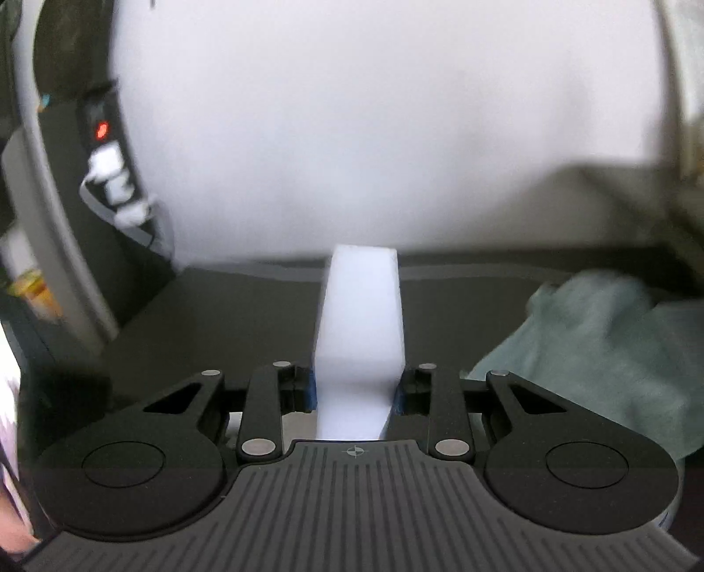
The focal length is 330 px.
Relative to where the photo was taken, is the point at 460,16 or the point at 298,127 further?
the point at 298,127

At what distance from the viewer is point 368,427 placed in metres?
0.12

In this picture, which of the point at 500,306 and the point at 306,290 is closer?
the point at 500,306

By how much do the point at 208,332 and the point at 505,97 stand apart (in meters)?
0.52

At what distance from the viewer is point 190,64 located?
0.43 metres

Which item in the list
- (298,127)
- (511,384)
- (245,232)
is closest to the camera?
(511,384)

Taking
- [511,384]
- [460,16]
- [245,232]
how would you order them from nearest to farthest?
[511,384], [460,16], [245,232]

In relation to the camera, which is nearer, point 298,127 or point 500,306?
point 500,306

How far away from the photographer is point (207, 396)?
0.07 meters

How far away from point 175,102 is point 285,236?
0.34 m

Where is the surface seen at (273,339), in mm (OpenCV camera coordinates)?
(-101, 71, 377)

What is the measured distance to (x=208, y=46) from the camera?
1.332ft

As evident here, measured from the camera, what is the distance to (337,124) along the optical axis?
451 millimetres

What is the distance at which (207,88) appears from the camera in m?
0.45

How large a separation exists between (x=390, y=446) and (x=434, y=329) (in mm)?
299

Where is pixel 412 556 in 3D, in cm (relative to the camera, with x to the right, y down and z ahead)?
(0.7, 3.8, 3.3)

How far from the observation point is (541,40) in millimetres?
300

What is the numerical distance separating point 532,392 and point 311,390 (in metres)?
0.07

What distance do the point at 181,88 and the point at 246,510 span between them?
64.0 centimetres

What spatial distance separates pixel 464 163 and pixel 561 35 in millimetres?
256

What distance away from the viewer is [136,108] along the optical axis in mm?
489

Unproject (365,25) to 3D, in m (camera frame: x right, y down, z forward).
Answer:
(0.011, -0.356, 0.355)

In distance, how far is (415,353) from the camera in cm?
32.4
